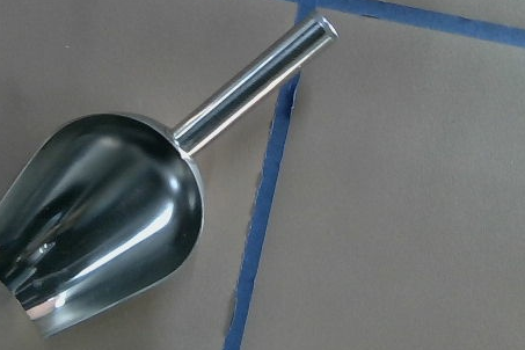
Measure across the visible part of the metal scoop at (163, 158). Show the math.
Real span ~ 23.2 cm
Opposite edges: (11, 291), (324, 19)
Span in the image = sqrt((324 - 11)**2 + (291 - 19)**2) = 415 px
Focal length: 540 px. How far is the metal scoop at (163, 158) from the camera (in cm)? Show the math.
Depth = focal length * real span / span in the image = 540 * 23.2 / 415 = 30.2 cm
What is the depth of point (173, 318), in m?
0.322
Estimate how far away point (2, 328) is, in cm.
32.9
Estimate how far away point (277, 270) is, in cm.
31.7
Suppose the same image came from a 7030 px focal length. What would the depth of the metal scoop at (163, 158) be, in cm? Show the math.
Depth = focal length * real span / span in the image = 7030 * 23.2 / 415 = 393.0 cm
